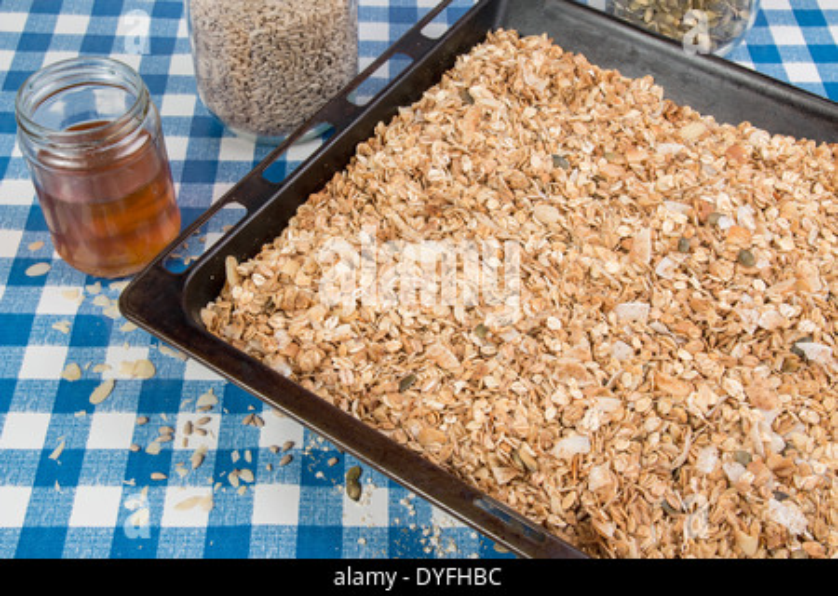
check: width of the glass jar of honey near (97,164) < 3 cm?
No.
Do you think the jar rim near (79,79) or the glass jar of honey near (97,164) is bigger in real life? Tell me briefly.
The glass jar of honey.
